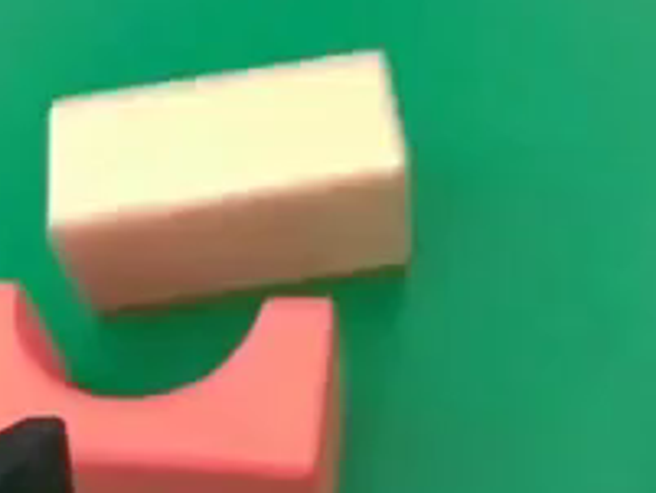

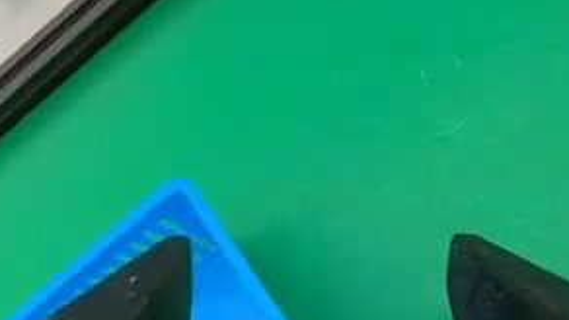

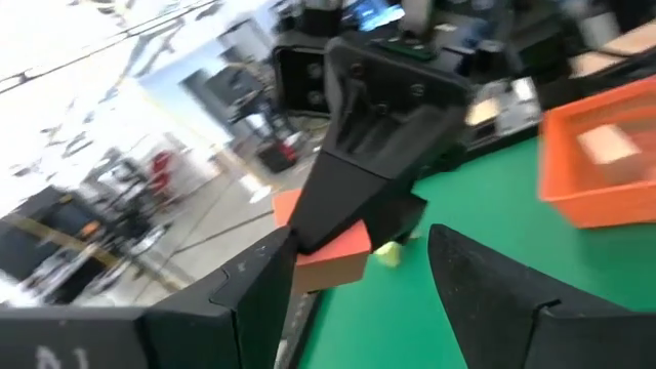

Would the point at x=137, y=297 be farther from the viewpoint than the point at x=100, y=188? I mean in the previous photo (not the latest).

no

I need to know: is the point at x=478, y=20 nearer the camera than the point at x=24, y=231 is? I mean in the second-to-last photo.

yes

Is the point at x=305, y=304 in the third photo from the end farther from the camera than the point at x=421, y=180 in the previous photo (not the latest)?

no

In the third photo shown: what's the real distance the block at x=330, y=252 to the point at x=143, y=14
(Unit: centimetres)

474

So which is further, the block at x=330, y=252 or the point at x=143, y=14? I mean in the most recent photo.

point at x=143, y=14

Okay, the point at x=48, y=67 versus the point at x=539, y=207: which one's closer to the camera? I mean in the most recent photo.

point at x=539, y=207

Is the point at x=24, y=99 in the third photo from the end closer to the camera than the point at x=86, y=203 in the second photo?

yes

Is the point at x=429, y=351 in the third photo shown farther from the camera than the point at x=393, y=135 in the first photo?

yes

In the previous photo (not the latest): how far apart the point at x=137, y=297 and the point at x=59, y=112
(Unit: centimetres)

27

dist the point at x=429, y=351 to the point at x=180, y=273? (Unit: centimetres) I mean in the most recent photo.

381

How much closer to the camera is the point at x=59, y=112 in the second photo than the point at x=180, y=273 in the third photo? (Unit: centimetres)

329

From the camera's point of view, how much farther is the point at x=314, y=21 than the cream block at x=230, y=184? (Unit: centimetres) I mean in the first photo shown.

8

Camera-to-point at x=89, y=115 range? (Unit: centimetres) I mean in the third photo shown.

358

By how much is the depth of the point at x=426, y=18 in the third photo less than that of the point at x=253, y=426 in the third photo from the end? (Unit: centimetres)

3

